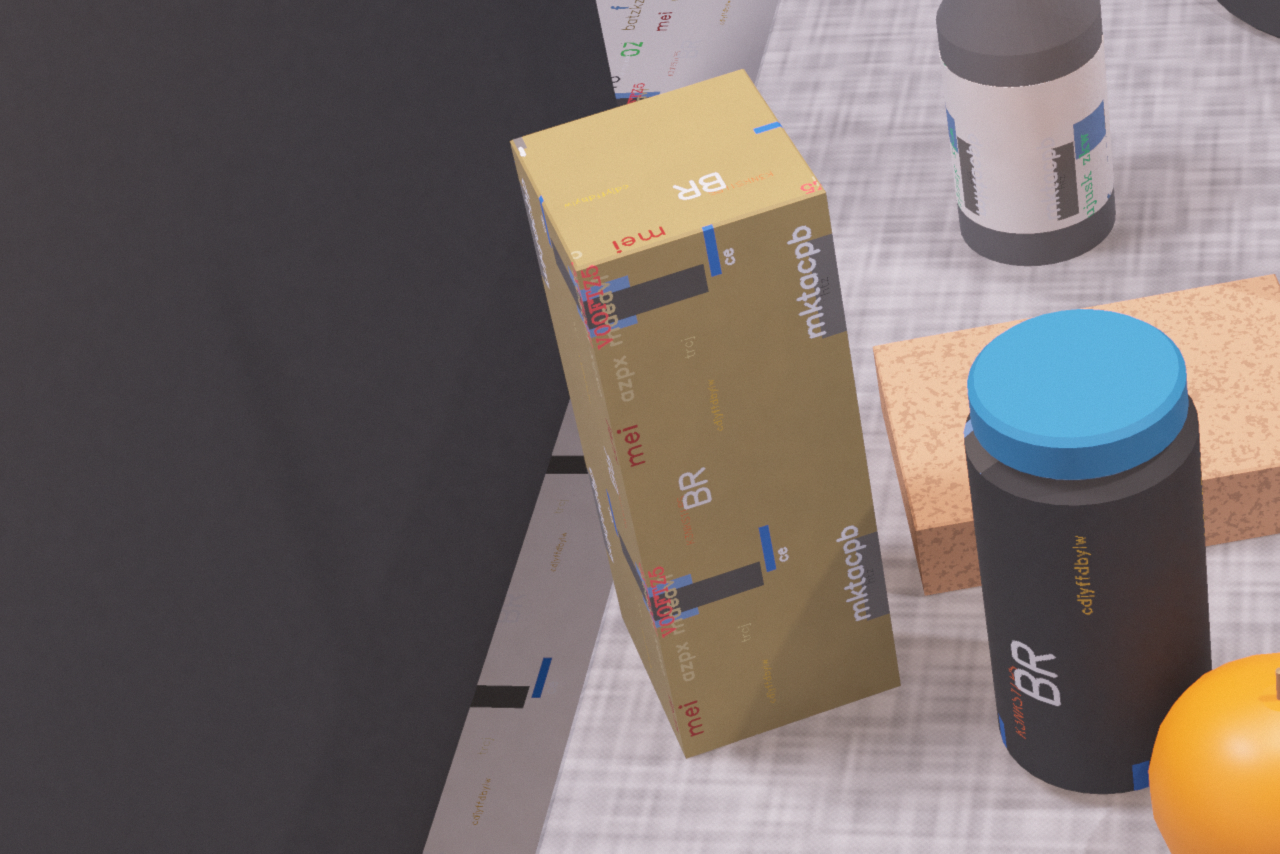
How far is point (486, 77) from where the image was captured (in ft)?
6.07

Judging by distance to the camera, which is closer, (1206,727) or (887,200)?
(1206,727)

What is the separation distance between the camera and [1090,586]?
2.514 ft

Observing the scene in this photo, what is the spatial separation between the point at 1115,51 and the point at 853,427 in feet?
1.25

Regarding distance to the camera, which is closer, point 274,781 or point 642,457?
point 642,457

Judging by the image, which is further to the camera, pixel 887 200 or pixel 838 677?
pixel 887 200

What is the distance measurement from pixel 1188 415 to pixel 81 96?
2.165 feet

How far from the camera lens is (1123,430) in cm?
73.8

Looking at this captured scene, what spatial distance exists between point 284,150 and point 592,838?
0.73m

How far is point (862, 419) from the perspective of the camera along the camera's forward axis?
3.209ft

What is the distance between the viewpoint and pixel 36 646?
1221 millimetres

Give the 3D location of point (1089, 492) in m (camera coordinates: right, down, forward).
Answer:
(0.120, 0.017, 0.748)

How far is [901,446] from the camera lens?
0.92m

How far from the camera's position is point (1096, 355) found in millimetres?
763

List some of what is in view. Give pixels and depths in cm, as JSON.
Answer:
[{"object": "jar", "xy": [1087, 541], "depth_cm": 75.6}]

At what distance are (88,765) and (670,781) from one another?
487 millimetres

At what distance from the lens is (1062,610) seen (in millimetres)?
775

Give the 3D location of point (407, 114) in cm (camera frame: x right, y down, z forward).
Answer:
(-14.1, -19.0, 169.8)
